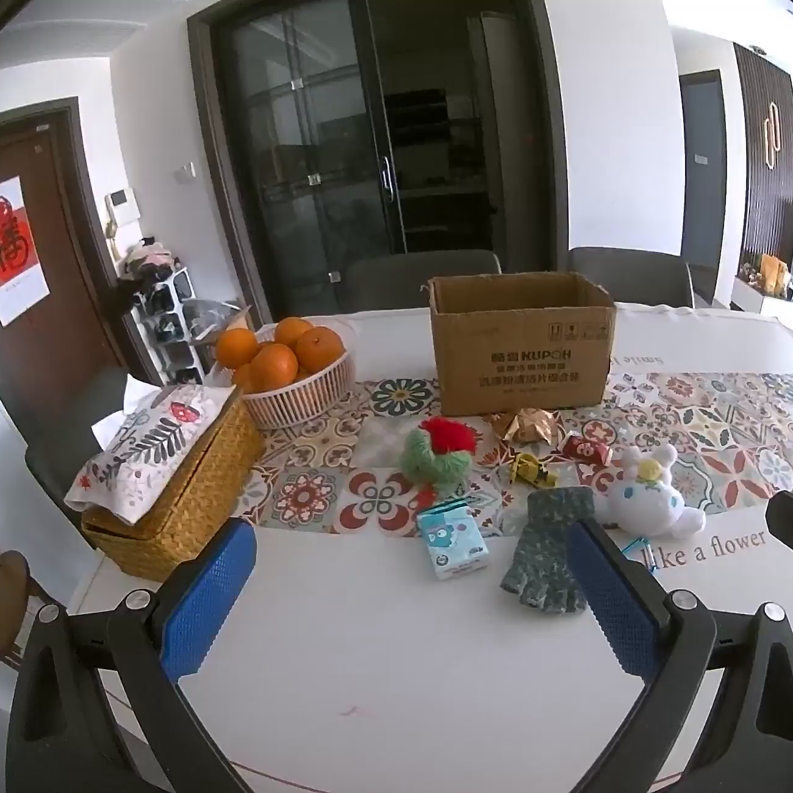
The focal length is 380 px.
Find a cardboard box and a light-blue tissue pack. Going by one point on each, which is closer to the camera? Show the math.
Cardboard box: at (528, 340), depth ≈ 43.3 cm
Light-blue tissue pack: at (450, 532), depth ≈ 34.2 cm
Depths: 34.2 < 43.3
Closer to the camera: light-blue tissue pack
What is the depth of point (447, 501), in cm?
37.4
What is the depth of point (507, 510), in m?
0.385
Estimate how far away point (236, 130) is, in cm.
127.5
